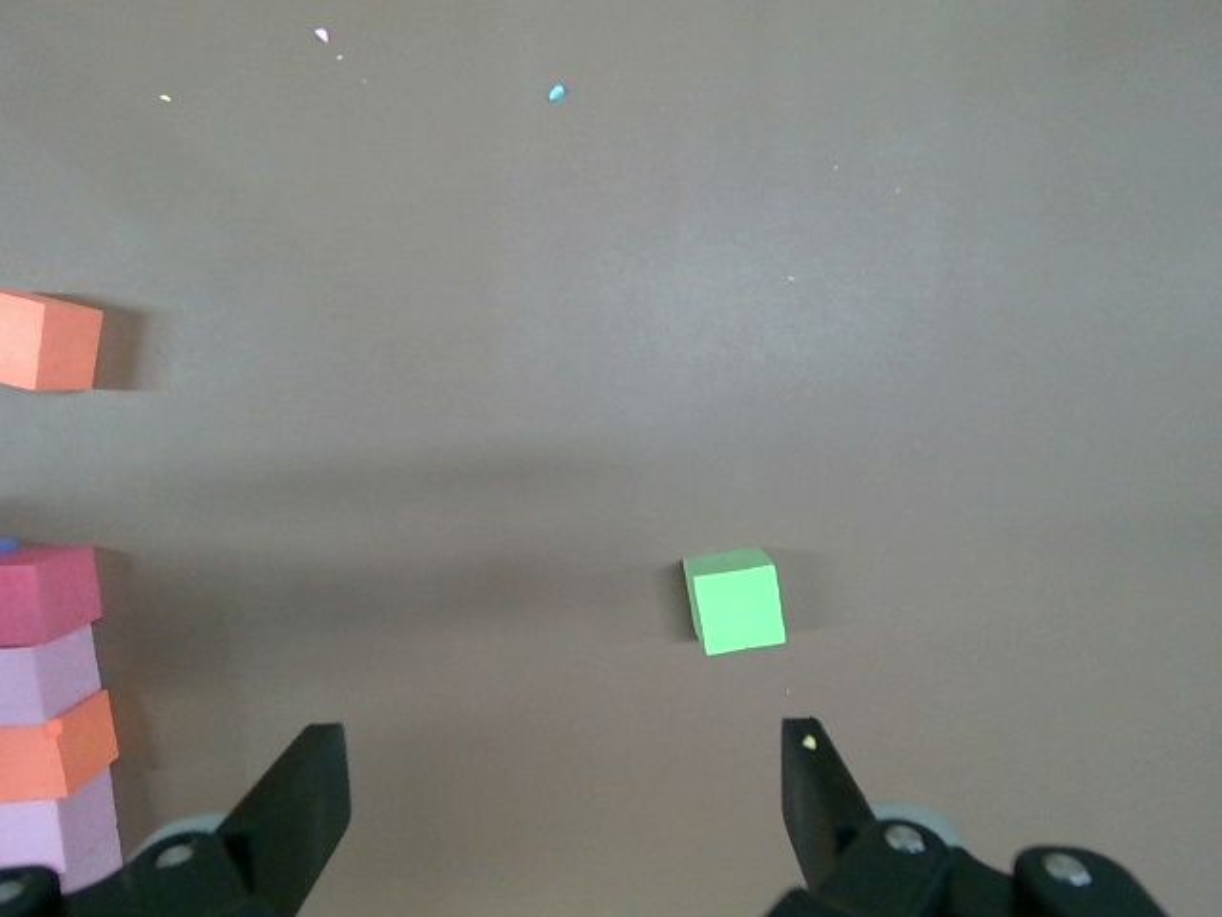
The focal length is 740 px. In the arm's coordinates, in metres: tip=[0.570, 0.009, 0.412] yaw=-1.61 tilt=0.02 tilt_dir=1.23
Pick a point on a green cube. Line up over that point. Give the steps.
Green cube: pixel (732, 587)
Where the gripper would land: (607, 479)
Gap right in the picture ≈ 0.089 m
Gap up in the picture ≈ -0.071 m
Picture right, in the arm's axes = (cos(yaw), sin(yaw)) = (cos(-1.61), sin(-1.61)) = (-0.039, -0.999)
Picture up, in the arm's axes = (-sin(yaw), cos(yaw)) = (0.999, -0.039)
Move = gap right × picture right + gap up × picture up = 0.089 × (-0.039, -0.999) + (-0.071) × (0.999, -0.039) = (-0.074, -0.086) m
New position = tip + move = (0.570, 0.009) + (-0.074, -0.086) = (0.496, -0.077) m
Distance to move = √((-0.074)² + (-0.086)²) = 0.113 m
Already lined up (within 0.02 m)? 0.113 ≥ 0.02, so no
